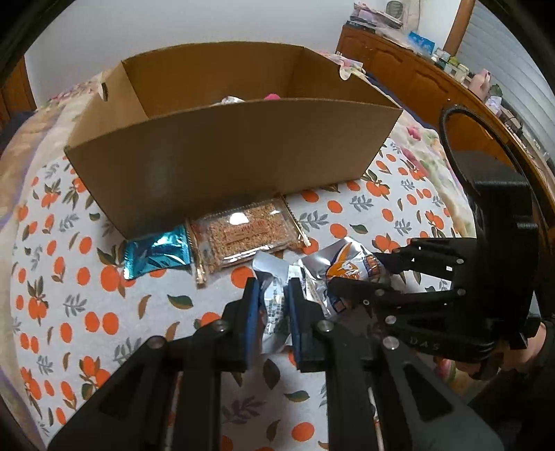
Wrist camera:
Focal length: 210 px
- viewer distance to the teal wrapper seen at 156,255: 17 cm
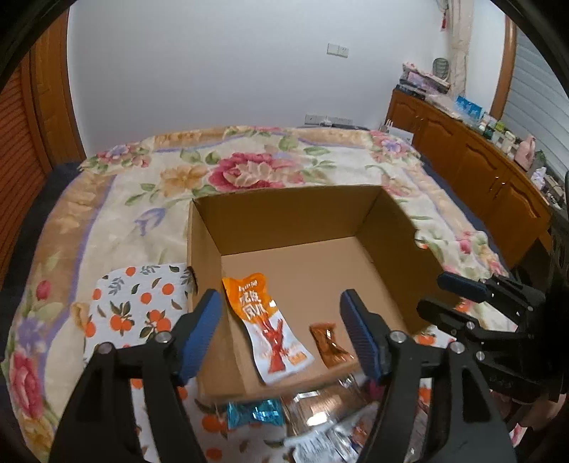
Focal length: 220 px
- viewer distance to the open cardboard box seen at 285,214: 33 cm
